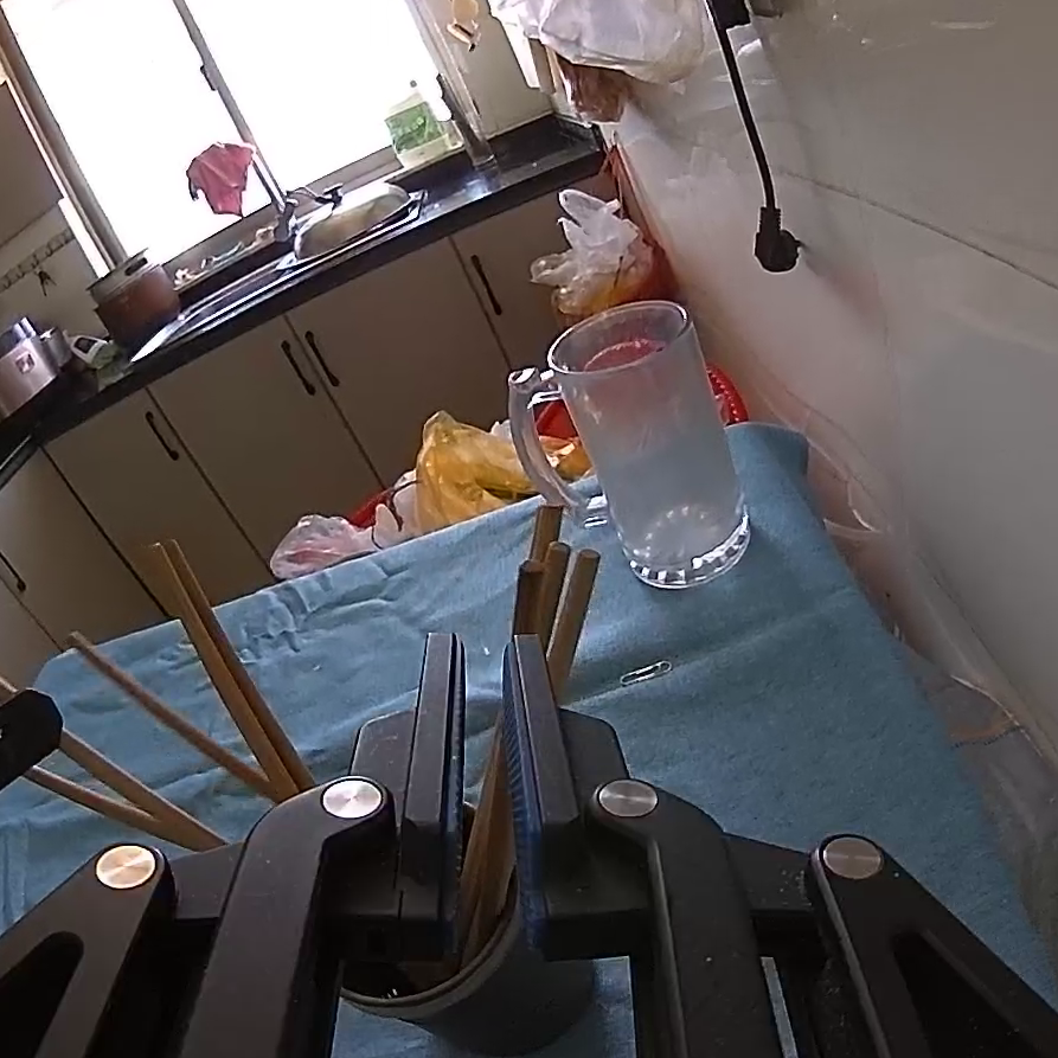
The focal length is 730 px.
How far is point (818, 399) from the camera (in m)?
0.660
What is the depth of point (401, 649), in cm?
47.2
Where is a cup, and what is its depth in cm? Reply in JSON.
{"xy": [624, 371], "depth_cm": 35.1}
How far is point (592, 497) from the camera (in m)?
0.523
